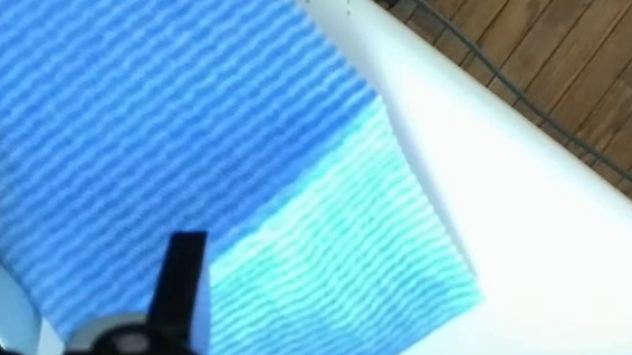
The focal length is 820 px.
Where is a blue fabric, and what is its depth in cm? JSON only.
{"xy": [135, 107], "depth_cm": 33.8}
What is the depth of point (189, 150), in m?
0.34
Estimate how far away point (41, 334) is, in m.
0.35
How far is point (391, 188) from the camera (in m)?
0.37
